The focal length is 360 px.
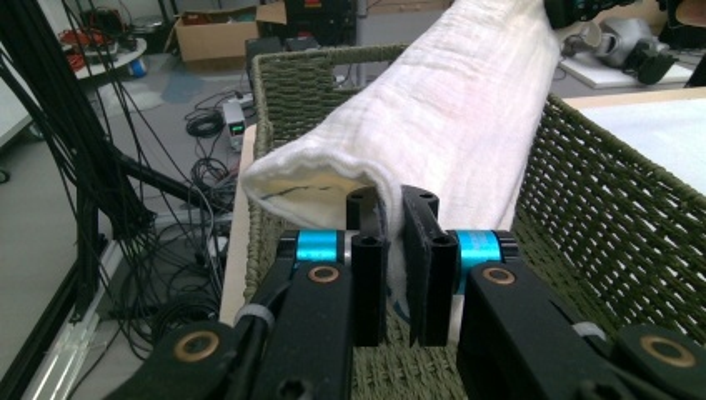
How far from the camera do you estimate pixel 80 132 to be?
96.4cm

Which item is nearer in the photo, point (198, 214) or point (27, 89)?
point (27, 89)

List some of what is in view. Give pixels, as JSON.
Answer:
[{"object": "cloth", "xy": [448, 107]}]

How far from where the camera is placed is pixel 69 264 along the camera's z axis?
4.241ft

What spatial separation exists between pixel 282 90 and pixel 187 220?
1.008 meters

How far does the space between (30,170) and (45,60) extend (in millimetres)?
1243

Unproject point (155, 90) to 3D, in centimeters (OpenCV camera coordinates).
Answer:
(-122.3, -67.6, 222.3)

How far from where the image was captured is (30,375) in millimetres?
889

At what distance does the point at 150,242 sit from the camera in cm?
112.2

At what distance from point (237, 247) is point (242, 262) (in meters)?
0.021

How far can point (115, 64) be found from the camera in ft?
7.266

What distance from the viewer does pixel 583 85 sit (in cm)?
219.1

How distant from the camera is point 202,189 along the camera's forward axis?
1322 mm

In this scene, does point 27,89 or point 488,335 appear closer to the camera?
point 488,335

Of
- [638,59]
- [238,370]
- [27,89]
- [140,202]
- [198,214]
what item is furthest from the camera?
[638,59]

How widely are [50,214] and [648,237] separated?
1.929m

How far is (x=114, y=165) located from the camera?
102.9 cm

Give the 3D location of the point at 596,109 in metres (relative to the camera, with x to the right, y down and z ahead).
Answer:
(0.377, -0.141, 0.556)
